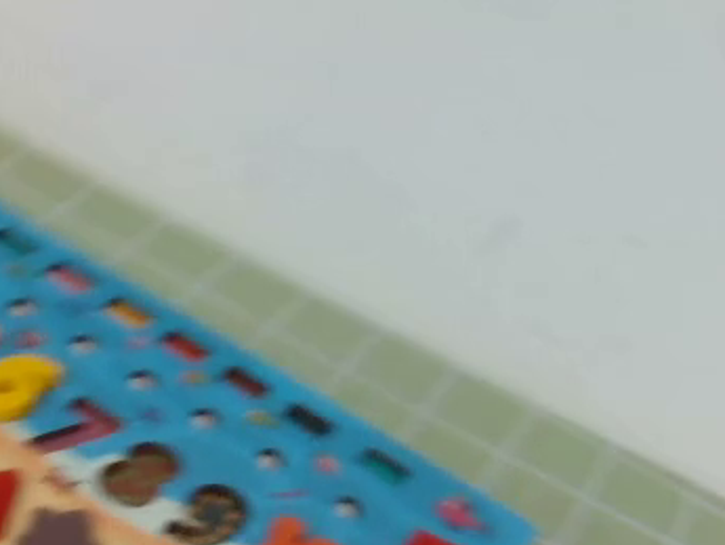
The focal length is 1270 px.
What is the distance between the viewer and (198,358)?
0.662 metres

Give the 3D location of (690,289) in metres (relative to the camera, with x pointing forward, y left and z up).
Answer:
(0.631, -0.164, -0.009)

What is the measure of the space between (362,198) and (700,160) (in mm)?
192

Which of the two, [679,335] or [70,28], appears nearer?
[679,335]

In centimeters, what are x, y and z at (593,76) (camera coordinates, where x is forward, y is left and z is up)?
(60.0, -11.1, 9.4)

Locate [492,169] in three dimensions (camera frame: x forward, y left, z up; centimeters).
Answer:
(65.1, -6.7, 5.3)

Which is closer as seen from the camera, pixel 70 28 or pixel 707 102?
pixel 707 102

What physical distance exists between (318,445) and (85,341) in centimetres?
13.1

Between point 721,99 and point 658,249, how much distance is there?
88mm

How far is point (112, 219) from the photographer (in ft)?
2.414

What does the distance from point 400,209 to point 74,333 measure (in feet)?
0.594

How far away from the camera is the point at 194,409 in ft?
2.081

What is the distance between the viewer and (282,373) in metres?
0.668

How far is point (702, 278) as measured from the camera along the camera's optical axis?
62.4cm

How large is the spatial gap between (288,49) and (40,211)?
0.565 ft

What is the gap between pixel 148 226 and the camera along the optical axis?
2.422ft

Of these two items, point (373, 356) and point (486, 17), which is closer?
point (486, 17)

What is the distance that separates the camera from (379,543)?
59.4cm

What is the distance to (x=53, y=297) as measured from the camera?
67.6 centimetres

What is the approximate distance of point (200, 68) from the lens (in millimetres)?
708

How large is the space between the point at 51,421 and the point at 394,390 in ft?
0.581
